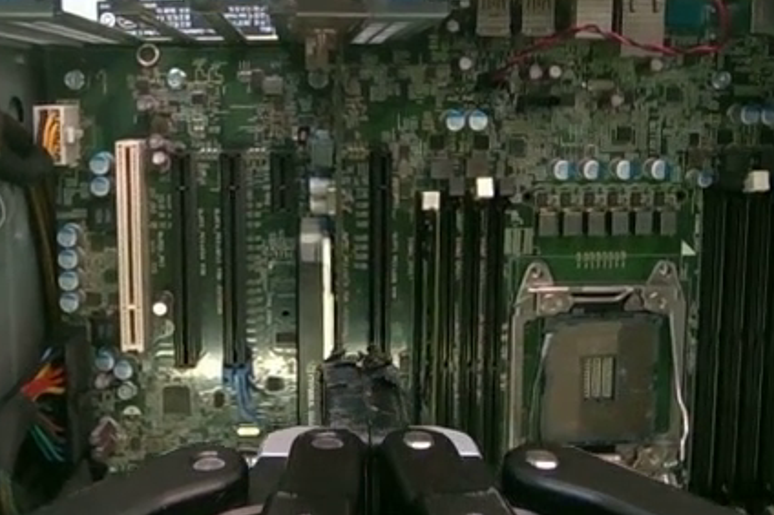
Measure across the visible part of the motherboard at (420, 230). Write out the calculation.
Real size ≈ 27.5 cm
Edges: (59, 226), (706, 234)
Size in the image = √((706 - 59)² + (234 - 226)²) = 647 px
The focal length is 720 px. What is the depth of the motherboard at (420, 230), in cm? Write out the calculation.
Depth = focal length × real size / size in the image = 720 × 27.5 / 647 = 30.6 cm
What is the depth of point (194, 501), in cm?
9.2
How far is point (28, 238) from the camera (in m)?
0.292
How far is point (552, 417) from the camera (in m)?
0.311
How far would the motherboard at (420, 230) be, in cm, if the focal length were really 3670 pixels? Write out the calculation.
Depth = focal length × real size / size in the image = 3670 × 27.5 / 647 = 156.0 cm
